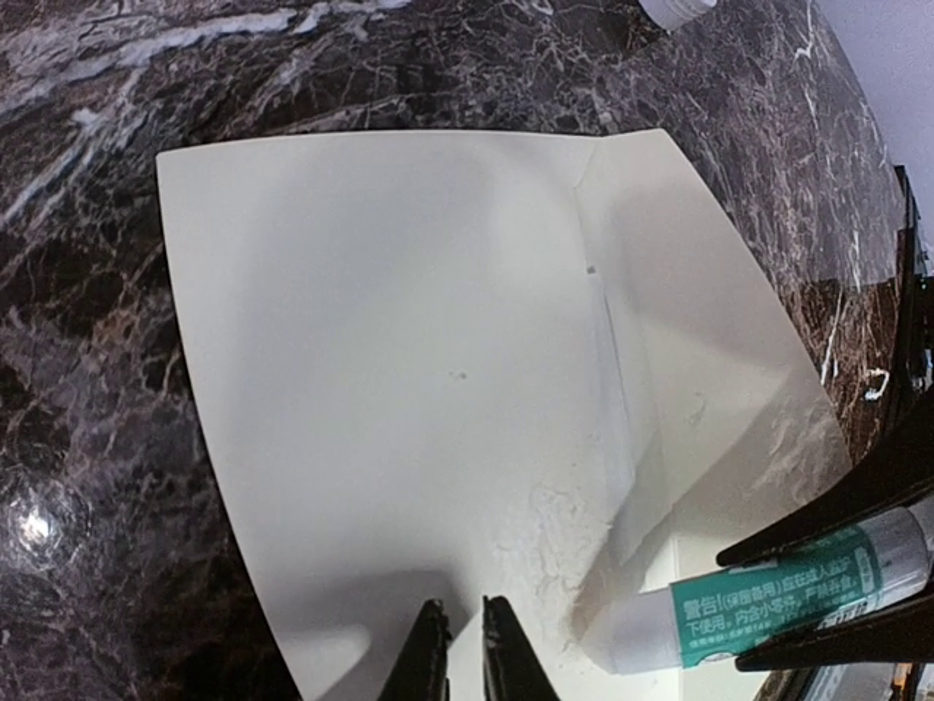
**Should the gripper go up or down in the frame to approach the envelope at (498, 364)?**
Up.

**To bring the teal glue stick at (711, 617) to the envelope at (498, 364), should the robot move it toward the left or the right side of the image?**
Left.

**To place the envelope at (498, 364) at the teal glue stick at (711, 617), would a person move it down or up in the picture?**
Down.

